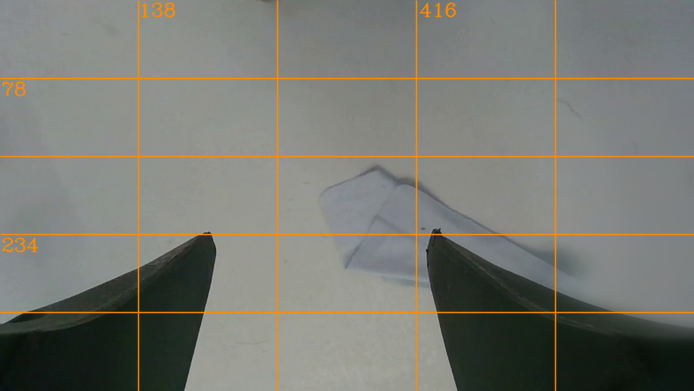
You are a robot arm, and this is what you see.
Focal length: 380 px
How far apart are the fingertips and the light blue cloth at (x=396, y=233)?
It's 127 mm.
